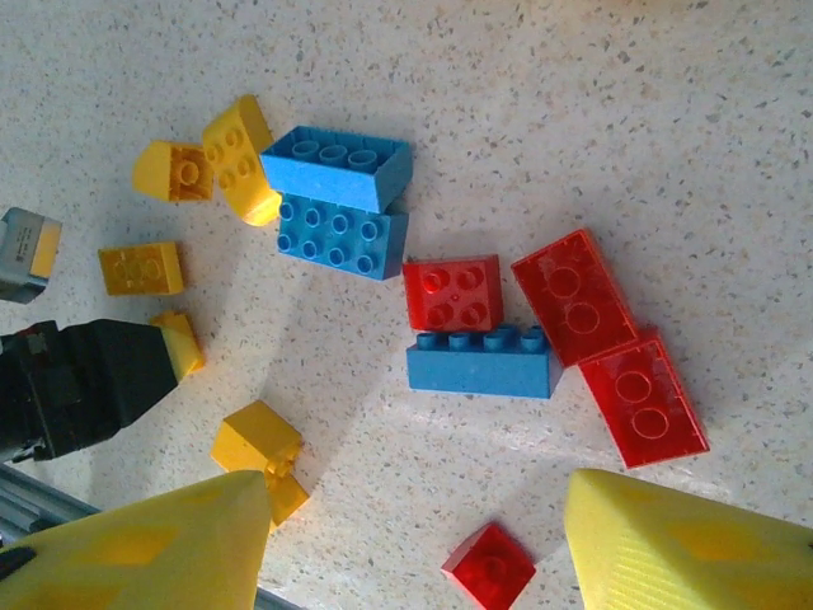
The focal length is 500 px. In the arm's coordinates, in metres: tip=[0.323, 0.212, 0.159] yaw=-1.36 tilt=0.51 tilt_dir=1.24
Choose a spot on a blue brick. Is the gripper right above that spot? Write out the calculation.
Blue brick: at (351, 170)
Spot straight below the gripper: (547, 338)
Error right in the image ≈ -0.082 m
Error up in the image ≈ 0.069 m
Image right, in the arm's axes = (cos(yaw), sin(yaw)) = (cos(-1.36), sin(-1.36)) = (0.209, -0.978)
Image up, in the arm's axes = (-sin(yaw), cos(yaw)) = (0.978, 0.209)
Move = error right × image right + error up × image up = -0.082 × (0.209, -0.978) + 0.069 × (0.978, 0.209) = (0.050, 0.095) m
Target = tip + move = (0.323, 0.212) + (0.050, 0.095) = (0.373, 0.307) m
Distance to move = √(0.050² + 0.095²) = 0.107 m
Lined up (within 0.02 m)? 0.107 ≥ 0.02, so no
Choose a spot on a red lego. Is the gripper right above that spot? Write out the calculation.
Red lego: at (455, 292)
Spot straight below the gripper: (547, 338)
Error right in the image ≈ -0.043 m
Error up in the image ≈ 0.015 m
Image right, in the arm's axes = (cos(yaw), sin(yaw)) = (cos(-1.36), sin(-1.36)) = (0.209, -0.978)
Image up, in the arm's axes = (-sin(yaw), cos(yaw)) = (0.978, 0.209)
Move = error right × image right + error up × image up = -0.043 × (0.209, -0.978) + 0.015 × (0.978, 0.209) = (0.006, 0.045) m
Target = tip + move = (0.323, 0.212) + (0.006, 0.045) = (0.329, 0.257) m
Distance to move = √(0.006² + 0.045²) = 0.045 m
Lined up (within 0.02 m)? 0.045 ≥ 0.02, so no
